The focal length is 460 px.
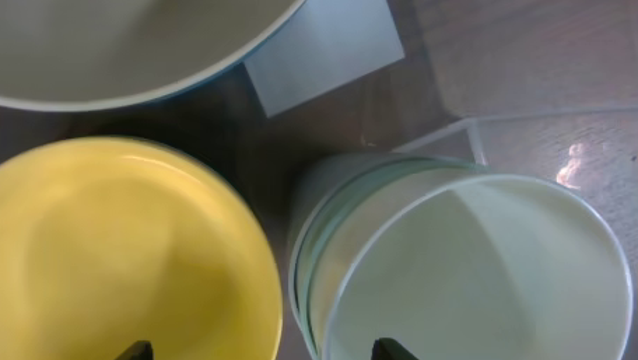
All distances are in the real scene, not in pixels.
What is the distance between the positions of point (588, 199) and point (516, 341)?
6.40 inches

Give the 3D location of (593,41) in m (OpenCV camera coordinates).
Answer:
(0.139, -0.070, 0.250)

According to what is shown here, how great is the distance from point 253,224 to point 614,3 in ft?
0.723

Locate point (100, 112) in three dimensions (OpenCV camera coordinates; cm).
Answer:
(-10.2, -3.1, 20.2)

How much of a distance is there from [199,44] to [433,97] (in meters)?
0.126

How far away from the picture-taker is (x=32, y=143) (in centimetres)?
19.8

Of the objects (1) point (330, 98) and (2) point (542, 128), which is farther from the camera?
(2) point (542, 128)

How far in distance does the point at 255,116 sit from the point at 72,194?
92 millimetres

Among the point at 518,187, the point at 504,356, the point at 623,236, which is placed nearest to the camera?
the point at 518,187

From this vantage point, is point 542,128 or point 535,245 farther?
point 542,128

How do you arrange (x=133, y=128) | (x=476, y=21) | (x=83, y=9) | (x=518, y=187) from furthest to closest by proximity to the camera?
(x=476, y=21)
(x=133, y=128)
(x=83, y=9)
(x=518, y=187)

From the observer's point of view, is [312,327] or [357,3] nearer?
[312,327]

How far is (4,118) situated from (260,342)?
0.503 feet

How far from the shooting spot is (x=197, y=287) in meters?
0.175

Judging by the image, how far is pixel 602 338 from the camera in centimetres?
12.0

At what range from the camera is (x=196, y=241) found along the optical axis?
0.170 metres

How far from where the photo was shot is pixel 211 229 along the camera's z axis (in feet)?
0.549

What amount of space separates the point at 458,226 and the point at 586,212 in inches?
1.93

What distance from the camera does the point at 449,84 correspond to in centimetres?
23.7

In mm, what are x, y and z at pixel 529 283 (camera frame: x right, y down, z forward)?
(62, 31, 139)

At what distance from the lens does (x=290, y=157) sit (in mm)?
225

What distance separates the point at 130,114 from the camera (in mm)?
205

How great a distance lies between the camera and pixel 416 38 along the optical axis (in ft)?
0.747
